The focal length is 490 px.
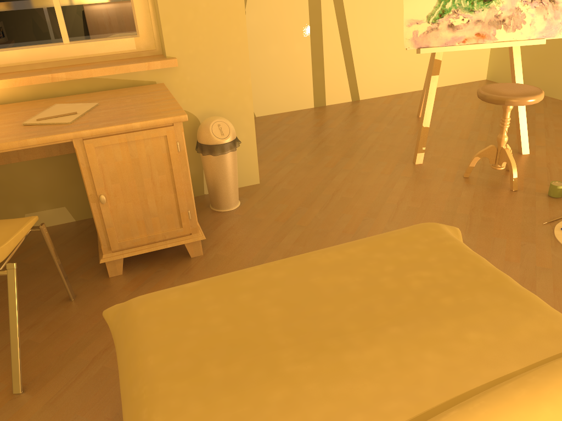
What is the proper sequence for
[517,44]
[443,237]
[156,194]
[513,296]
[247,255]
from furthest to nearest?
[517,44] → [247,255] → [156,194] → [443,237] → [513,296]

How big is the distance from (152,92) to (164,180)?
1.77 feet

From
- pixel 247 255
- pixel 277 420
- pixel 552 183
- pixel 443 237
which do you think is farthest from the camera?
pixel 552 183

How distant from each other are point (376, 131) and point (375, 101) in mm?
899

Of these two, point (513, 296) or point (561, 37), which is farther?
point (561, 37)

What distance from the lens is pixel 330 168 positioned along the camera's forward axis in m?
3.29

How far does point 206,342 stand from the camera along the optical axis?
4.12 feet

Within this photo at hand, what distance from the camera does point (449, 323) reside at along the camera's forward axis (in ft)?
4.15

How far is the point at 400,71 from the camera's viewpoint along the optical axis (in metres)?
4.76

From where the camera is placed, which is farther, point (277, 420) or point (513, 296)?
point (513, 296)

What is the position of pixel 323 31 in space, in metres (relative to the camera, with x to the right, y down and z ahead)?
(0.38, -1.59, 4.31)

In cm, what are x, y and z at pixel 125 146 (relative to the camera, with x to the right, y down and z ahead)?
(-65, -27, 206)

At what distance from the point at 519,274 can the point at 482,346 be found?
1.10m

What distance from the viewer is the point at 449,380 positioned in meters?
1.10

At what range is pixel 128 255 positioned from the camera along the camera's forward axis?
7.39ft

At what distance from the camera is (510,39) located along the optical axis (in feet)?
9.91

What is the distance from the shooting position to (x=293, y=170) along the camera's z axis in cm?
329

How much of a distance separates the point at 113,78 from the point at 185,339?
69.8 inches

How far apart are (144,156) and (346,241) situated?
106cm

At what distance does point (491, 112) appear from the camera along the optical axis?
4.16m

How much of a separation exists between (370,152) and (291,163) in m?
0.58

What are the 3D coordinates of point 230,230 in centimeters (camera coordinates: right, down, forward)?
(-27, 11, 262)
